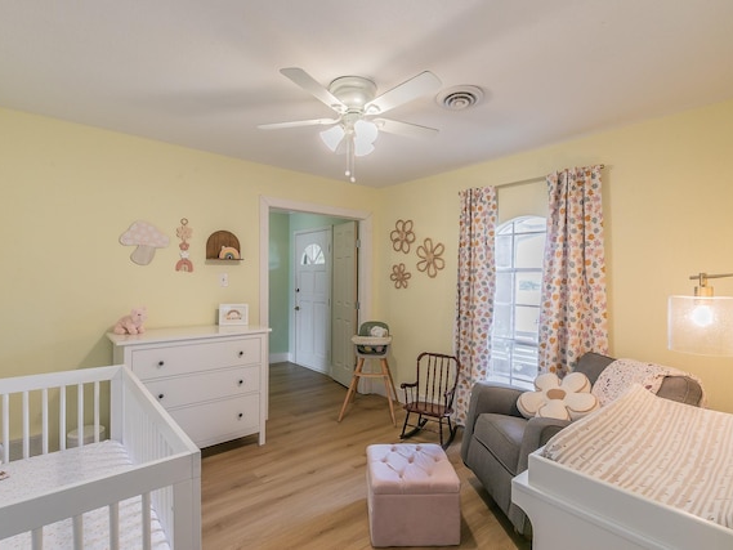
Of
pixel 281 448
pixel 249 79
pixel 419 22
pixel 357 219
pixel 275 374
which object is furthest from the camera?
pixel 275 374

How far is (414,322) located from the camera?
382 centimetres

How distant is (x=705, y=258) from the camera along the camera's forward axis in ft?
7.19

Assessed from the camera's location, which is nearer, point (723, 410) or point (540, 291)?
point (723, 410)

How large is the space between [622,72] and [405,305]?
2.61m

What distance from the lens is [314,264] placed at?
5.09 m

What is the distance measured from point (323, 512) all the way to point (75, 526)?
1.48m

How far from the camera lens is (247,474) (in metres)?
2.41

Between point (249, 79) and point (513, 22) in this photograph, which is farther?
point (249, 79)

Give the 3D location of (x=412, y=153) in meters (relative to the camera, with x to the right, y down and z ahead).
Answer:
(0.37, -0.98, 2.99)

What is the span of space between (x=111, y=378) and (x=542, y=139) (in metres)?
3.15

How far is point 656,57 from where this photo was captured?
1.68 metres

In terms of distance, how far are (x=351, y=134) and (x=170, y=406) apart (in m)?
2.08

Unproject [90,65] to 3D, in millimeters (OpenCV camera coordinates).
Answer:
(-1324, -1006, 1709)

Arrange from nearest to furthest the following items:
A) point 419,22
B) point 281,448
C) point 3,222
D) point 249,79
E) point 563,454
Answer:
point 563,454, point 419,22, point 249,79, point 3,222, point 281,448

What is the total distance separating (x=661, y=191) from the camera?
2.35 metres

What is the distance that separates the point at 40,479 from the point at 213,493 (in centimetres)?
98

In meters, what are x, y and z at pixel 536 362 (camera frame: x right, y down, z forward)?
(1.37, 0.71, 3.01)

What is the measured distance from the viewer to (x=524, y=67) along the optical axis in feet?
5.77

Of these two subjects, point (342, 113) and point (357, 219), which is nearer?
point (342, 113)

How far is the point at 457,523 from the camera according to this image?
181cm

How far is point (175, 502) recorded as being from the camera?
100cm

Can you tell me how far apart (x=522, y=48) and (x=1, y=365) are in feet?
11.0
